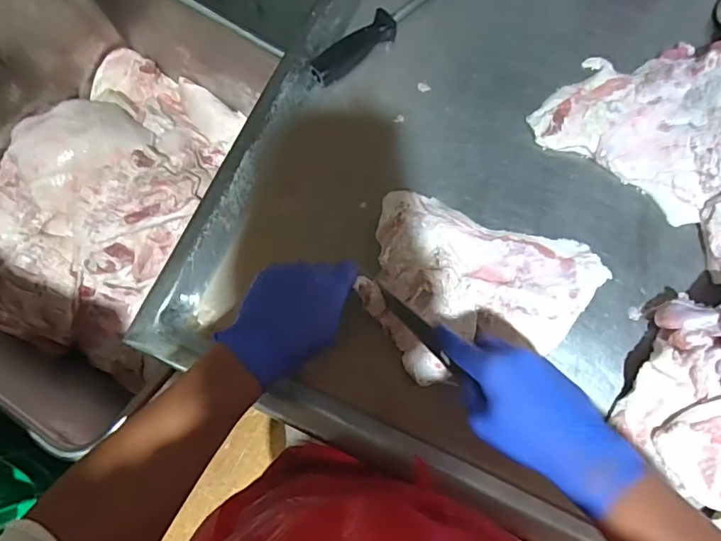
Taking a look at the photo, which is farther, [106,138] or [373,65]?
[106,138]

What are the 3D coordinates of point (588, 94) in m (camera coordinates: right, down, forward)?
(0.276, -0.214, 0.614)

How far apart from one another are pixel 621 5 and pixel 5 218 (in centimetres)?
108.7

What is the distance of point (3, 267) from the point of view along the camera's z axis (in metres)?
0.961

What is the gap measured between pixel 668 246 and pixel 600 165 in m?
0.122

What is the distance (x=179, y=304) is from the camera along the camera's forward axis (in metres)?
0.558

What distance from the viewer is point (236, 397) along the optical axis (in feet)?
1.341

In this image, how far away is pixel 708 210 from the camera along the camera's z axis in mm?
570

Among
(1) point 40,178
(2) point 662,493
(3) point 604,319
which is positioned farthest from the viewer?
(1) point 40,178

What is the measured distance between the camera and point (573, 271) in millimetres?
571

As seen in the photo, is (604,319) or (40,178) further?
(40,178)

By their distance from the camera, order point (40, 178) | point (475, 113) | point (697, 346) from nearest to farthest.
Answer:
point (697, 346) < point (475, 113) < point (40, 178)

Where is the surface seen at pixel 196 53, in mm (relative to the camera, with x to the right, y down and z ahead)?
(-332, -440, 1030)

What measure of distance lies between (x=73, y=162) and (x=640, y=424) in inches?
39.05

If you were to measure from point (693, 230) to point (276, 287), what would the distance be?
1.600ft

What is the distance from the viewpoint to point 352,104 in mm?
630

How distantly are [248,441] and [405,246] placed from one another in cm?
88.1

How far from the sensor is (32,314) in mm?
959

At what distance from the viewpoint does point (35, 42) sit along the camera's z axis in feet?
3.253

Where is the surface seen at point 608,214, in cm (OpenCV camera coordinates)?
(29.2, -6.6, 59.7)

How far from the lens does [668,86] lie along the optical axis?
0.598 m

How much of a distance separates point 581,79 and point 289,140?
14.49 inches

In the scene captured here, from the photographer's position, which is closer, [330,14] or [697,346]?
[697,346]
